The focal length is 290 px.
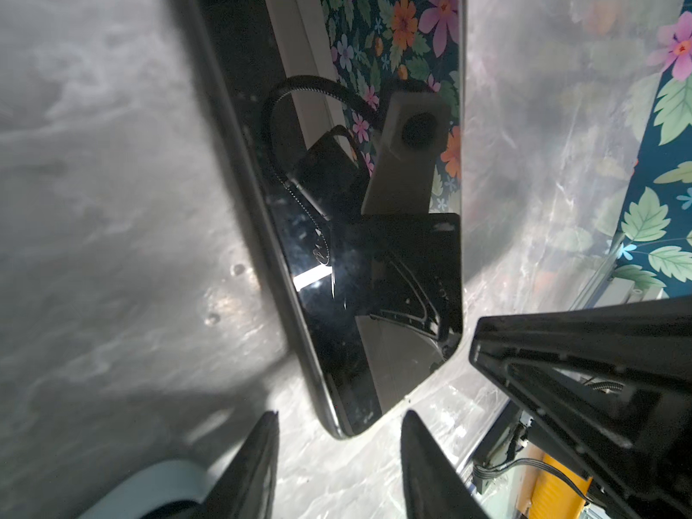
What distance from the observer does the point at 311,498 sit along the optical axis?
129mm

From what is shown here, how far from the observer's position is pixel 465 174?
13.2 centimetres

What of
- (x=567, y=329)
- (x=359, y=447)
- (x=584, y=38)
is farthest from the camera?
(x=584, y=38)

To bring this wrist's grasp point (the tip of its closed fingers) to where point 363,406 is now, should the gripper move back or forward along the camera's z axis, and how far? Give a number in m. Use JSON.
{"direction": "forward", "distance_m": 0.018}

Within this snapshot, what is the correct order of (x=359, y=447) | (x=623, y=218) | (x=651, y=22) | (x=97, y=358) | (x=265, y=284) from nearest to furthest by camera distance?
(x=97, y=358) → (x=265, y=284) → (x=359, y=447) → (x=651, y=22) → (x=623, y=218)

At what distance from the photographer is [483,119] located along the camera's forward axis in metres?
0.128

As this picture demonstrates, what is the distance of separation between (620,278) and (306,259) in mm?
623

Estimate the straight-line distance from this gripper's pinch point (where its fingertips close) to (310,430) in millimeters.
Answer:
27

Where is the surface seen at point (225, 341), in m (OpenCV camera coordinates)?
(-0.034, 0.021, 0.080)

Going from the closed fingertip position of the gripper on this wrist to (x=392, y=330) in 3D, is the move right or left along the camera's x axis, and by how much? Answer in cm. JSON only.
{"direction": "right", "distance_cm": 1.9}

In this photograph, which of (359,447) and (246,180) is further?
(359,447)

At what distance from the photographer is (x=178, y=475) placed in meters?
0.075

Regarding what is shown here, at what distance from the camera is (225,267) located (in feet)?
0.243

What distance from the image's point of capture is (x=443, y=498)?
60 mm

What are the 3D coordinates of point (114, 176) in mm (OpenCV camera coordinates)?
(-45, -15, 55)

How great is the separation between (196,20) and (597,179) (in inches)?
13.51

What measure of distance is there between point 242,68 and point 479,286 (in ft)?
0.534

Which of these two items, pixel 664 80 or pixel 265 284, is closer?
pixel 265 284

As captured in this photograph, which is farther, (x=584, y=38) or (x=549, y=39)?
(x=584, y=38)

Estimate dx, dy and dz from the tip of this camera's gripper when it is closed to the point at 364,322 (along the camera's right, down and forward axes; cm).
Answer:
(0.8, -3.1, 0.7)

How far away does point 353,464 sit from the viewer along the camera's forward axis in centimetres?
14.3

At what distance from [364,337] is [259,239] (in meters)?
0.050

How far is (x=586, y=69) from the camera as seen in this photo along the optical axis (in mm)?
184

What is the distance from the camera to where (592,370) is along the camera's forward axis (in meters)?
0.098

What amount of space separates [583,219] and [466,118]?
247mm

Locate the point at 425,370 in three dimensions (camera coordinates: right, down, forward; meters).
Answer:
(0.035, 0.046, 0.128)

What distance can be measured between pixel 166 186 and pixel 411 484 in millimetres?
95
